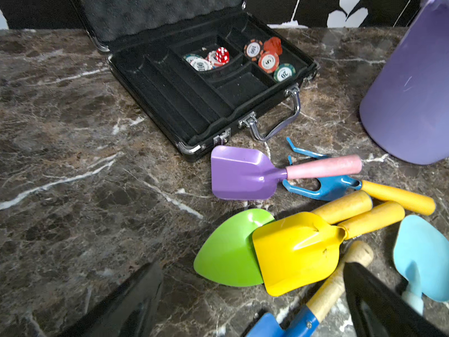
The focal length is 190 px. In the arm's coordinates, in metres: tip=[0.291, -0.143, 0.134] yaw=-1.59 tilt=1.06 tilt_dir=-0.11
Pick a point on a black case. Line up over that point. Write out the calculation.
Black case: at (200, 106)
Where the gripper would land: (233, 282)
Offset right in the picture: about -0.060 m
Offset up in the picture: about 0.210 m
Picture right, in the arm's axes = (cos(yaw), sin(yaw)) = (cos(-1.59), sin(-1.59)) = (-0.019, -1.000)
Picture up, in the arm's axes = (-sin(yaw), cos(yaw)) = (1.000, -0.019)
Move = offset right * picture right + offset up * picture up = -0.060 * (-0.019, -1.000) + 0.210 * (1.000, -0.019) = (0.211, 0.056) m
Target = tip + move = (0.291, -0.143) + (0.211, 0.056) = (0.502, -0.087) m
Length of the move = sqrt(0.211^2 + 0.056^2) = 0.218 m
Lined up before the move (within 0.02 m)? 0.218 >= 0.02, so no
